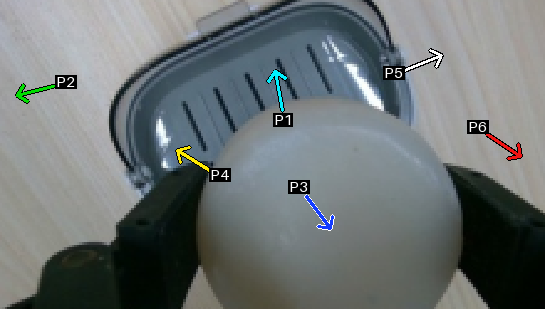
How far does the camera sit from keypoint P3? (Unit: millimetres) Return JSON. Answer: {"result_mm": 74}
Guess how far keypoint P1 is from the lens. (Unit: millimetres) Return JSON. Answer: {"result_mm": 184}
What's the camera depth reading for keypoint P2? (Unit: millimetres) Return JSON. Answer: {"result_mm": 184}
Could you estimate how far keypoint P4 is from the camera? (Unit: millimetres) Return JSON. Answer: {"result_mm": 186}
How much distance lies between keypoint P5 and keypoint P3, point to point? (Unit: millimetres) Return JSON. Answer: {"result_mm": 168}
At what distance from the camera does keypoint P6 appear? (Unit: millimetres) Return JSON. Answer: {"result_mm": 211}
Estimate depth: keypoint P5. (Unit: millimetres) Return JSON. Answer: {"result_mm": 196}
